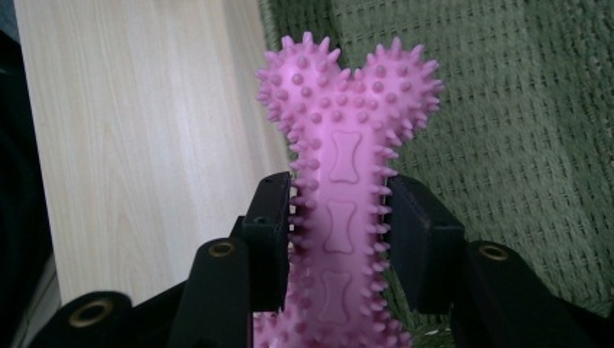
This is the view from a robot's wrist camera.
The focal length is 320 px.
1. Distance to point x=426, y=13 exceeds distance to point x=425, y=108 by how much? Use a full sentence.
Point x=426, y=13 is farther from the camera than point x=425, y=108 by 19.6 centimeters.
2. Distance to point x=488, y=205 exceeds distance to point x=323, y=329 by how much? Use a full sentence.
Point x=488, y=205 is farther from the camera than point x=323, y=329 by 19.2 centimeters.
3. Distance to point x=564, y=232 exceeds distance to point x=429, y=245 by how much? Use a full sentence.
Point x=564, y=232 is farther from the camera than point x=429, y=245 by 19.7 centimeters.
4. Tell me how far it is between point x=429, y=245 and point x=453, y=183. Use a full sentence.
The Euclidean distance from point x=429, y=245 to point x=453, y=183 measures 22.8 centimeters.
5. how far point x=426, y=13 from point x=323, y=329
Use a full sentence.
The vector from point x=426, y=13 to point x=323, y=329 has a length of 29.5 centimeters.
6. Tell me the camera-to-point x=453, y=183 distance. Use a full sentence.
Measured from the camera, point x=453, y=183 is 27.2 centimeters away.
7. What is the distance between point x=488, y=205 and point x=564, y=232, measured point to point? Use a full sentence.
The distance of point x=488, y=205 from point x=564, y=232 is about 6.6 centimeters.
